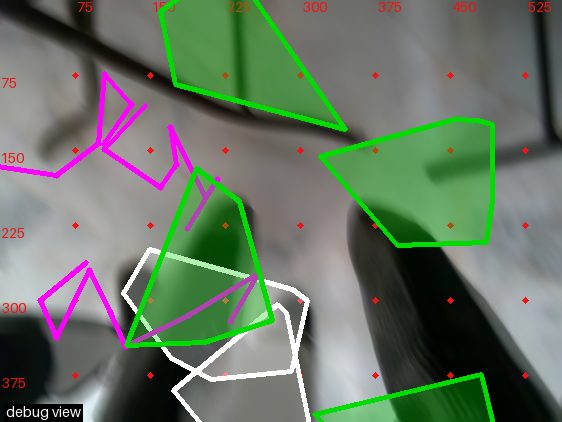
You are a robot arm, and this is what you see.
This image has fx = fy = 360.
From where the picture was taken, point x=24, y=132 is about 73.9 cm away.
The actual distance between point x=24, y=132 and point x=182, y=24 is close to 40.9 cm.
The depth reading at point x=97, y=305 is 67.1 cm.
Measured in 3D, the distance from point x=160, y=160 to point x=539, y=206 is 71.5 cm.
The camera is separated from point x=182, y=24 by 78.9 cm.
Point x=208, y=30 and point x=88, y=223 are 48.3 cm apart.
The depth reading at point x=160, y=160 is 69.5 cm.
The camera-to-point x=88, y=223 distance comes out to 69.1 cm.
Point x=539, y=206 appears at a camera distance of 63.7 cm.
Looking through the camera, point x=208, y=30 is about 78.0 cm away.
